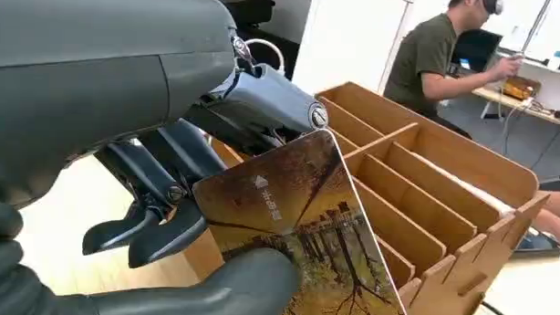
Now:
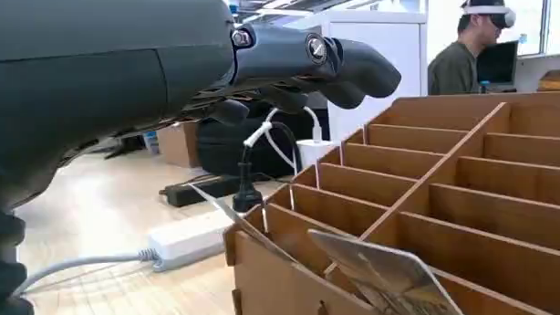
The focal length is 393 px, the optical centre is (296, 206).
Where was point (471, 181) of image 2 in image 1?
[368, 175]
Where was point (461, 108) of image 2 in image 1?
[388, 113]
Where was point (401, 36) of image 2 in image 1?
[388, 7]
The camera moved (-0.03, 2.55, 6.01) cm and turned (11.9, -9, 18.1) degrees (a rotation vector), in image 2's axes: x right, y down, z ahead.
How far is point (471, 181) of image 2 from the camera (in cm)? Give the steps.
In image 1: (368, 175)
Lens distortion: small
Without the rotation = (368, 175) rotated by (-11.9, 9, -18.1) degrees = (432, 224)
Parallax in y = 224 - 181 = 43 px
Pixels from centre = 224 - 206 = 18 px
Depth = (focal length · move down - pixels from centre · move ahead) / parallax = (393 · 2.55 - 18 · 6.01) / 43 = (1002.15 - 108.18) / 43 = 893.97 / 43 = 20.8 cm
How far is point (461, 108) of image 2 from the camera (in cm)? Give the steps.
In image 1: (388, 113)
Lens distortion: small
Without the rotation = (388, 113) rotated by (-11.9, 9, -18.1) degrees = (429, 159)
Parallax in y = 159 - 108 = 51 px
Pixels from centre = 159 - 206 = -47 px
Depth = (focal length · move down - pixels from centre · move ahead) / parallax = (393 · 2.55 - (-47) · 6.01) / 51 = (1002.15 - (-282.47)) / 51 = 1284.62 / 51 = 25.2 cm
